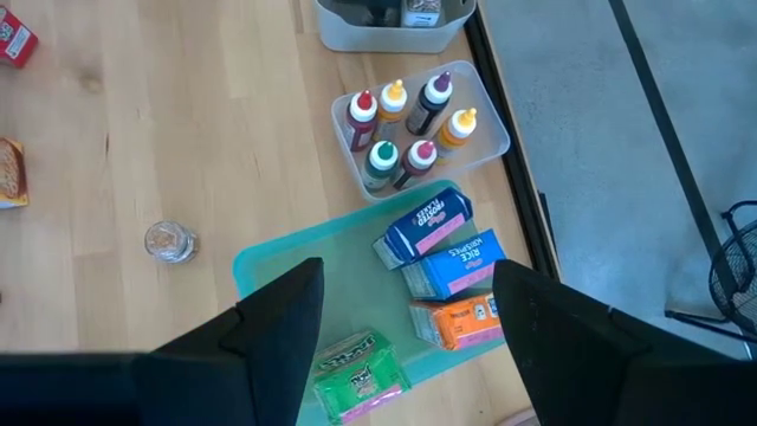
[request] To point the jaws dead-on at the bottle at [434, 94], how much should they move horizontally and vertically in the gripper's frame? Roughly is fine.
[reply] 0.05m right, 0.03m up.
[request] In 3D, how far are the fingertips from the green packet? Roughly is fine.
[reply] 0.24m.
[request] Which direction, left or right, aligns the end effector with the green tray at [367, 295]?
[reply] Left.
[request] What's the horizontal offset of the orange carton at [458, 324] from the tool tip in this view? Roughly is fine.
[reply] 0.06m right.
